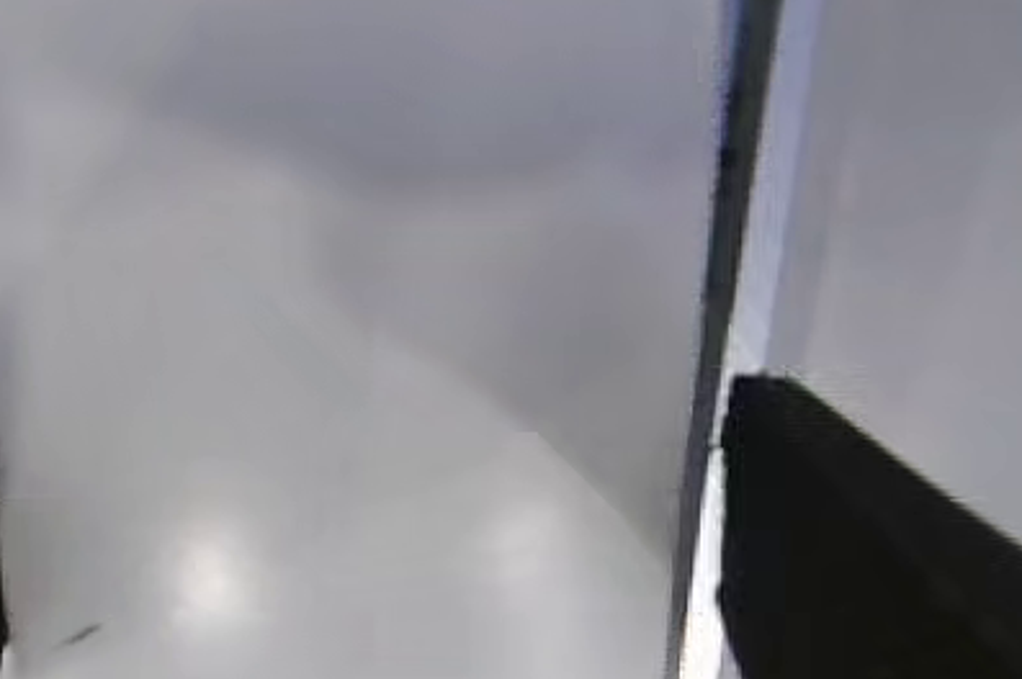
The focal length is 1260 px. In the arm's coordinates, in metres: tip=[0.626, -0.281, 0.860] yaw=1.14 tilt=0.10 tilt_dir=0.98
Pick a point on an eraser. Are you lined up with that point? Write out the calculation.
Eraser: at (335, 271)
Where the gripper would land: (366, 459)
Gap right in the picture ≈ -0.002 m
Gap up in the picture ≈ 0.021 m
Picture right, in the arm's axes = (cos(yaw), sin(yaw)) = (cos(1.14), sin(1.14)) = (0.418, 0.909)
Picture up, in the arm's axes = (-sin(yaw), cos(yaw)) = (-0.909, 0.418)
Move = gap right × picture right + gap up × picture up = -0.002 × (0.418, 0.909) + 0.021 × (-0.909, 0.418) = (-0.020, 0.007) m
Target = tip + move = (0.626, -0.281) + (-0.020, 0.007) = (0.606, -0.274) m
Distance to move = √((-0.020)² + 0.007²) = 0.021 m
Lined up (within 0.02 m)? 0.021 ≥ 0.02, so no
